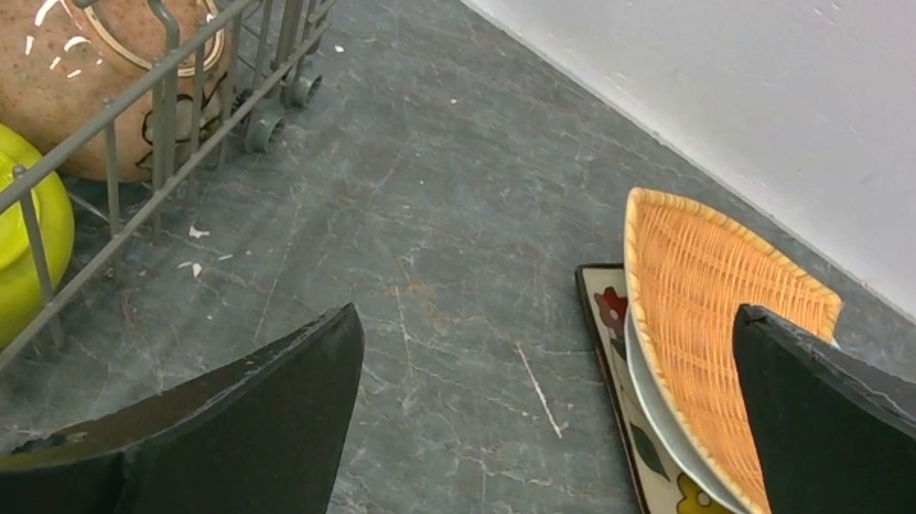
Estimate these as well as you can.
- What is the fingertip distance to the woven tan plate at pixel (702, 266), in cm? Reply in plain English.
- Looks like 35.3cm.
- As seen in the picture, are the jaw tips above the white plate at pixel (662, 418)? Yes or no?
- Yes.
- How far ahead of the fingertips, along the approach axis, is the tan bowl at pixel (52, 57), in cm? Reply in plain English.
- Around 15.5cm to go.
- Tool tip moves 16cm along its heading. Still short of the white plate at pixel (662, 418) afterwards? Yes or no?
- no
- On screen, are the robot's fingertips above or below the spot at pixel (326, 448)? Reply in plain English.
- The robot's fingertips appear above the spot at pixel (326, 448) in the picture.
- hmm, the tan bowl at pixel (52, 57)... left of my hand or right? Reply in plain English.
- Easy: left.
